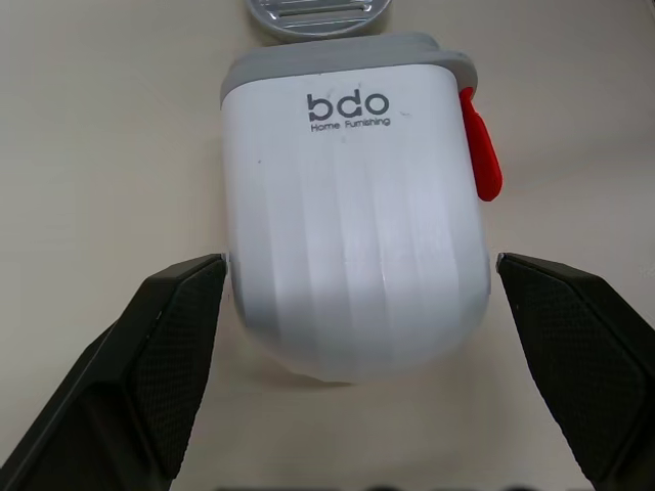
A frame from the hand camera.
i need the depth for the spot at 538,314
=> About 8.2 cm.
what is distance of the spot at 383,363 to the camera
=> About 8.9 cm.
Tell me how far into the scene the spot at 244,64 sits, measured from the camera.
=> About 10.6 cm.
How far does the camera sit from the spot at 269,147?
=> About 9.7 cm.
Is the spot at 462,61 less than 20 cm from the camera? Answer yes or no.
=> Yes.
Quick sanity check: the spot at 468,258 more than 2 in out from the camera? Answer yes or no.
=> Yes.
